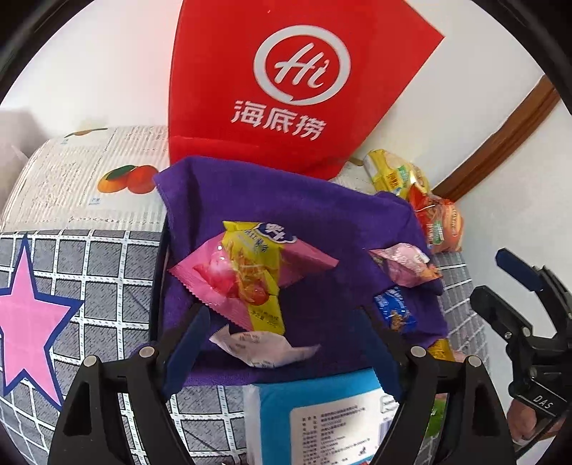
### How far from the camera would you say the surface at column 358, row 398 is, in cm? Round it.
The depth is 13 cm.

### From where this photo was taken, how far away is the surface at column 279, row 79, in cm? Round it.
About 15 cm from the camera.

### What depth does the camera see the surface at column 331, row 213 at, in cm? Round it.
It's about 27 cm away.

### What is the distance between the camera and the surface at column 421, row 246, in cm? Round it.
Roughly 28 cm from the viewpoint.

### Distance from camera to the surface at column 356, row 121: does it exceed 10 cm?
yes

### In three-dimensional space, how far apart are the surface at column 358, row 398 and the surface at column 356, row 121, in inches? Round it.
Just about 10 in.

